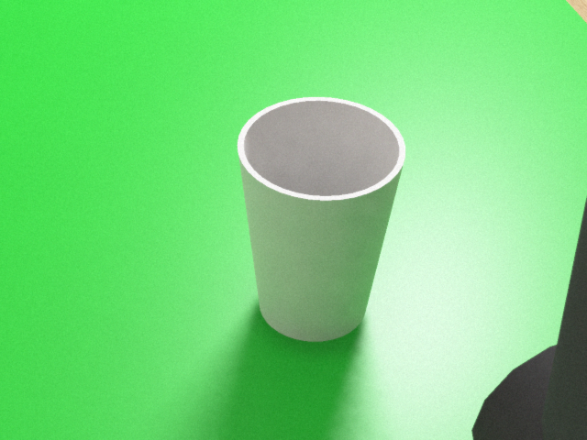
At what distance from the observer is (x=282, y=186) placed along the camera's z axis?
74.6 cm

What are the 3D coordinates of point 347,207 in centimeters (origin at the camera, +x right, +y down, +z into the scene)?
(2.5, -0.6, 67.0)

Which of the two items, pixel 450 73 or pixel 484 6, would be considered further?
pixel 484 6

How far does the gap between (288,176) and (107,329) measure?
12.4cm

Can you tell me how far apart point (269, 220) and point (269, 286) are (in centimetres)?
5.1

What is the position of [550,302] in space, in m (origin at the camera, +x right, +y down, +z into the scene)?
(0.139, 0.044, 0.771)

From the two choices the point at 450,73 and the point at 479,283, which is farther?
the point at 450,73

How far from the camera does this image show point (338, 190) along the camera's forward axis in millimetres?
751

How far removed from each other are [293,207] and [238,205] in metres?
0.156

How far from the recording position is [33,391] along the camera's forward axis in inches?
27.94

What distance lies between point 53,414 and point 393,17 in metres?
0.412

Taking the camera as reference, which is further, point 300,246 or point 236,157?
point 236,157

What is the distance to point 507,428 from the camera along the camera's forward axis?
20.72 inches

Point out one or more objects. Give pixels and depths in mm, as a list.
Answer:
- cup (314,233): 681 mm

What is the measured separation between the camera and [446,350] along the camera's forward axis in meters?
0.741

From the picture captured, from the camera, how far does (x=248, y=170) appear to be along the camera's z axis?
67.9 cm

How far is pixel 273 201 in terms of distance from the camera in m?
0.675

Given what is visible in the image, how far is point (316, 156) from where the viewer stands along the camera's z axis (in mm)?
742
